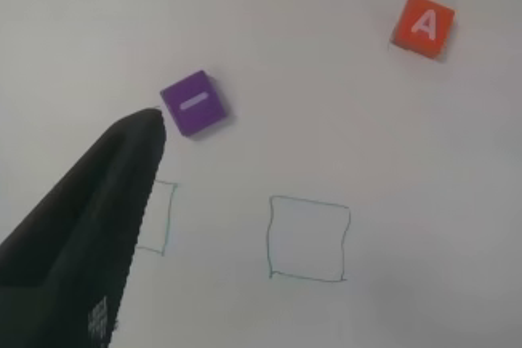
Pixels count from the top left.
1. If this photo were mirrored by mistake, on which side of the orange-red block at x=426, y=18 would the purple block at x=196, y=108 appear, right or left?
Right
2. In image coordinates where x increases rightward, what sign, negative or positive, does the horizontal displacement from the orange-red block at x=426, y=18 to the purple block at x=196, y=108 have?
Negative
